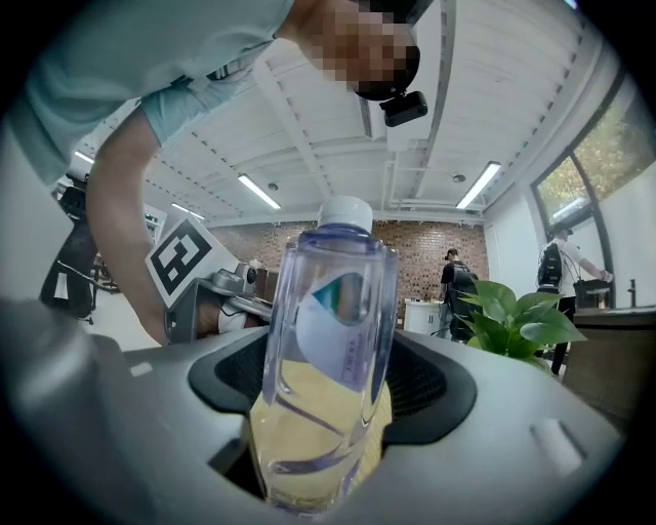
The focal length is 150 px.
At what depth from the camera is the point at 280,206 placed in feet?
11.120

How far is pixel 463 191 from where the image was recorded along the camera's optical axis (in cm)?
231.1

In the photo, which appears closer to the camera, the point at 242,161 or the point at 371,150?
the point at 371,150

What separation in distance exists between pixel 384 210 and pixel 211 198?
4.809m

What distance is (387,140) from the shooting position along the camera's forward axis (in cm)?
150.2

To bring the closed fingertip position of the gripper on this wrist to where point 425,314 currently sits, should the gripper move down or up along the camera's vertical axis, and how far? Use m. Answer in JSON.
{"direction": "down", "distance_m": 0.921}

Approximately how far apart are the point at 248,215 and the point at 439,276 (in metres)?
5.311

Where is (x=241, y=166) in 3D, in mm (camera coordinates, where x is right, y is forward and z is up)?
(-1675, 2623, 1785)

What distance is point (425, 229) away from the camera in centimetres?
296.8

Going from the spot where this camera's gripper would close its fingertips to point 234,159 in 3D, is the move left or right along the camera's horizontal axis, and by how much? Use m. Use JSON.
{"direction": "left", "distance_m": 1.720}

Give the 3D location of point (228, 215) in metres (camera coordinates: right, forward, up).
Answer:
(-3.372, 4.778, 1.395)

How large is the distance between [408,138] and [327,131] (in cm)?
108.9

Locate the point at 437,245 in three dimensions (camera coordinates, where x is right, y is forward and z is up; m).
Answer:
(2.327, 2.823, 0.219)

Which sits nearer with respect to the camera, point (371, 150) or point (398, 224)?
point (371, 150)

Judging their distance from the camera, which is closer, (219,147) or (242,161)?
(219,147)

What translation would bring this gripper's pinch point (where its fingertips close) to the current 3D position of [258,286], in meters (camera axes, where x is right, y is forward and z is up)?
(-1.087, 2.301, -0.448)

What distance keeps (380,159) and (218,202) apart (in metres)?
4.601

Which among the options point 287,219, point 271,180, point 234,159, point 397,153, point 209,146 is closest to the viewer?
point 397,153

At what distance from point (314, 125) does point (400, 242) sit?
2633 millimetres

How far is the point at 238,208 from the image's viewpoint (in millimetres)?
4459

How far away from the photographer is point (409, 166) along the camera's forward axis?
7.241ft

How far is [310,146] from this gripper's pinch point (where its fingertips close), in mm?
2652

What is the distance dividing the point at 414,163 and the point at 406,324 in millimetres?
2808

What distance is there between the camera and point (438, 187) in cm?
242.5

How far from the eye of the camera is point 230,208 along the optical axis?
445.2 centimetres

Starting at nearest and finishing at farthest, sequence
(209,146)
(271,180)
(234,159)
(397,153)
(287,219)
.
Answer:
(397,153) < (209,146) < (234,159) < (271,180) < (287,219)

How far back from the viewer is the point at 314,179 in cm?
291.8
